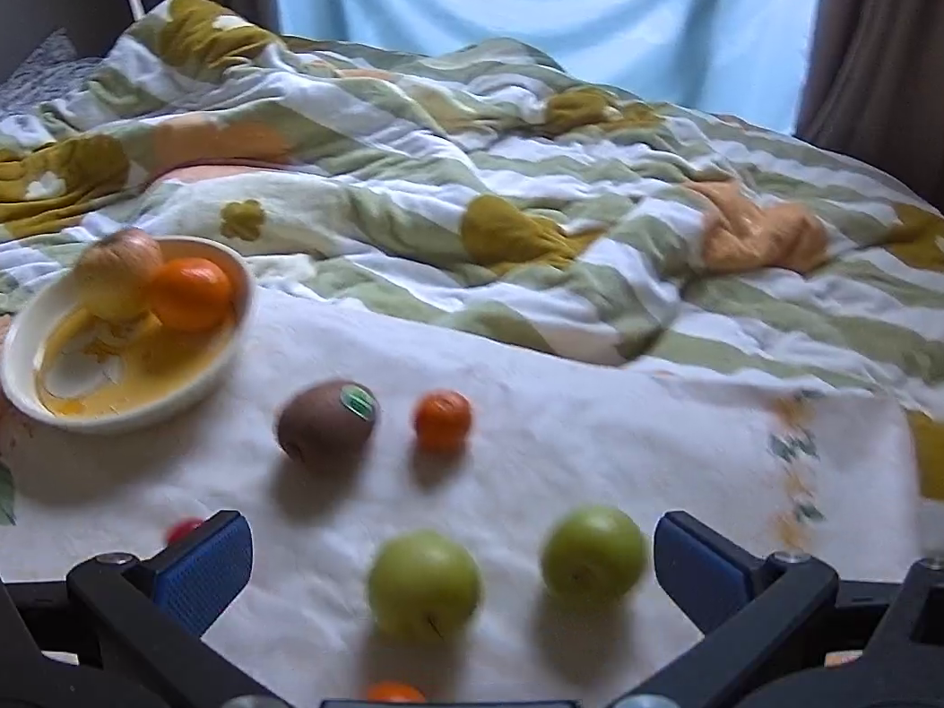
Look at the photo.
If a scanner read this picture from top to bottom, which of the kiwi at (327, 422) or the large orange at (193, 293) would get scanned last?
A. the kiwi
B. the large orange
A
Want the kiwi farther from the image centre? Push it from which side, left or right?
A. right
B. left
A
